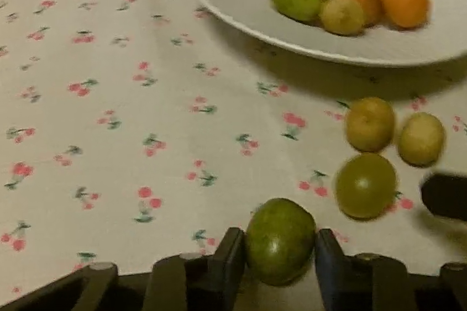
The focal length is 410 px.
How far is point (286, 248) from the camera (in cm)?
14.7
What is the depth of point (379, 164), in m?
0.186
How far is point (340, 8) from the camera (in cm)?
23.7
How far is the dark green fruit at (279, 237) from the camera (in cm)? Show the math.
Physical size ~ 3.4 cm
Edges: (272, 285), (286, 199)
Size in the image = sqrt((286 - 272)**2 + (285 - 199)**2) = 87 px
Distance from the camera = focal length * physical size / size in the image = 410 * 3.4 / 87 = 16.0 cm
